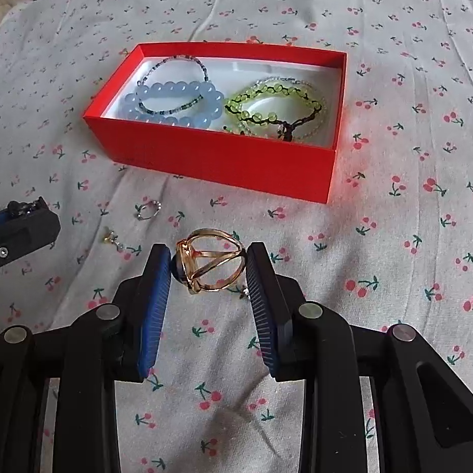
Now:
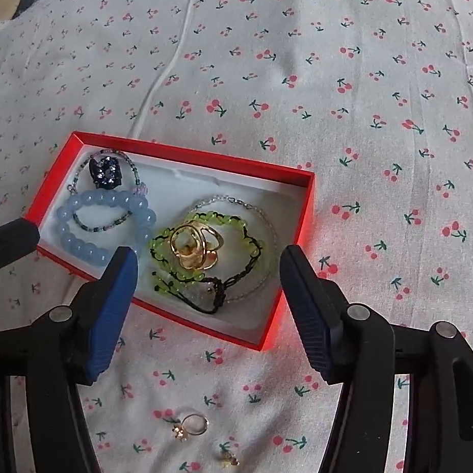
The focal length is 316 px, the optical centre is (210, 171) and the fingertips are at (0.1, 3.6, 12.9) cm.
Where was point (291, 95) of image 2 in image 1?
[313, 33]
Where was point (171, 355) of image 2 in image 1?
[234, 215]
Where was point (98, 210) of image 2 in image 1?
[165, 100]
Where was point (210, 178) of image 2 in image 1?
[263, 67]
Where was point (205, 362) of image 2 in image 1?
[269, 218]
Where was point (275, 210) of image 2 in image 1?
[319, 84]
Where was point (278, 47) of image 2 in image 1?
[298, 6]
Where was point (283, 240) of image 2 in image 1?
[329, 100]
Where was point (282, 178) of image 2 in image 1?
[321, 62]
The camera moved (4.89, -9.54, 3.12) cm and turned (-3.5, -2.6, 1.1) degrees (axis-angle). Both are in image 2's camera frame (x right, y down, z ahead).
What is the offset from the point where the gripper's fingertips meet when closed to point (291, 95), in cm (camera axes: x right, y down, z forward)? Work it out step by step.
Same point in image 1: (313, 33)
Lens distortion: too large to triangulate
Depth ≈ 23.4 cm
Right of the camera ≈ 6.3 cm
Down from the camera ≈ -6.0 cm
From the fingertips = (right, down, depth) - fingertips = (6.3, -6.0, 23.4) - (0.1, 3.6, 12.9) = (6.2, -9.6, 10.5) cm
If I closed now, would that point be between the fingertips? no
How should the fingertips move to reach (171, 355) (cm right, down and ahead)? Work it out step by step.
Same point in image 1: (234, 215)
Lens distortion: too large to triangulate
Depth ≈ 16.8 cm
Right of the camera ≈ -2.4 cm
Down from the camera ≈ 11.2 cm
From the fingertips = (right, down, depth) - fingertips = (-2.4, 11.2, 16.8) - (0.1, 3.6, 12.9) = (-2.5, 7.6, 3.9) cm
If I closed now, would that point be between the fingertips? no
